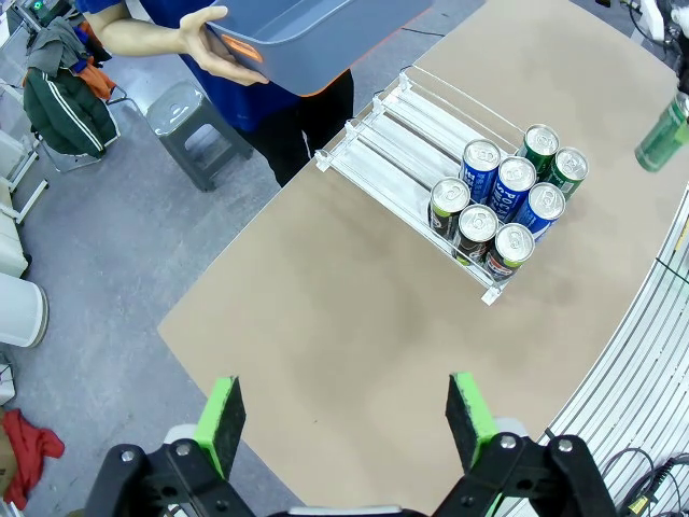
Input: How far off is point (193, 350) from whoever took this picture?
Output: 627 millimeters
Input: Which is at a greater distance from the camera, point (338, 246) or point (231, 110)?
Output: point (231, 110)
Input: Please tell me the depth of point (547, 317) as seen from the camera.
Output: 539 millimeters
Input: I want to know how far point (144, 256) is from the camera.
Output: 1754 millimeters
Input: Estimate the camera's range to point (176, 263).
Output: 1710 millimeters
